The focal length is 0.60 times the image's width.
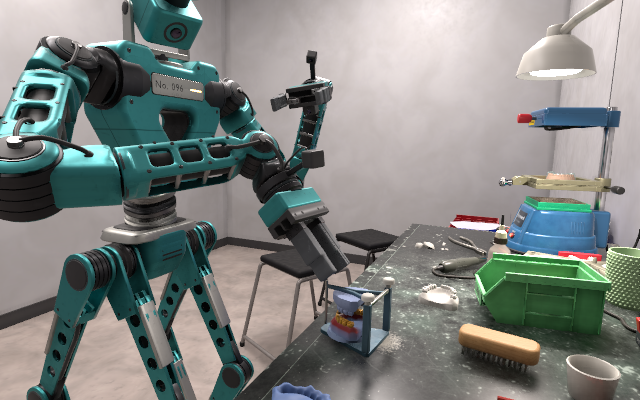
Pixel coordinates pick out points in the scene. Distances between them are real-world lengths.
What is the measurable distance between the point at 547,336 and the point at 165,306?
39.63 inches

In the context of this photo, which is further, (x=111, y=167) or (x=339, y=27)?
(x=339, y=27)

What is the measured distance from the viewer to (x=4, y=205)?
43.4 centimetres

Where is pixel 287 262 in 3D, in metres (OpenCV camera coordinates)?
(-0.154, 0.296, 1.864)

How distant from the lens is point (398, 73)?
305.6 cm

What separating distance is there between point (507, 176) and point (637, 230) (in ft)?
5.926

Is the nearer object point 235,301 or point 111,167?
point 111,167

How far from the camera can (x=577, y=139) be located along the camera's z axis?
2.004 m

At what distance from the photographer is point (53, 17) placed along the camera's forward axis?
2.230 metres

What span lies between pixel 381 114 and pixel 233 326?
6.385 ft

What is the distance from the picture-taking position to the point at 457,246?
1079 millimetres

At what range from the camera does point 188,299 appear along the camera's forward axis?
2.557 meters

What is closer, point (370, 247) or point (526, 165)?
point (370, 247)

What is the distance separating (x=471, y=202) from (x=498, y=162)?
0.347 meters

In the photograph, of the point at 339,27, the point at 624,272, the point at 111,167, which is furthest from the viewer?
the point at 339,27

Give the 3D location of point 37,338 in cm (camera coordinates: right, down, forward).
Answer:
(-145.3, 71.2, 202.4)

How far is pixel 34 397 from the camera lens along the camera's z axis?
89.2 cm

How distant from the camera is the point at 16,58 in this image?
2076mm

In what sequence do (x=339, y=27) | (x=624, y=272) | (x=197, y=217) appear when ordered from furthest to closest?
(x=197, y=217) > (x=339, y=27) > (x=624, y=272)

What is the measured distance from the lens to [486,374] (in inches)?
18.90

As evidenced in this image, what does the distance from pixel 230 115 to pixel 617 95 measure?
1.356m

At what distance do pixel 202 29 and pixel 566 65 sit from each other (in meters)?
3.261

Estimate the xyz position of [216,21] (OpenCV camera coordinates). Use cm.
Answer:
(-92.1, -158.9, 350.3)
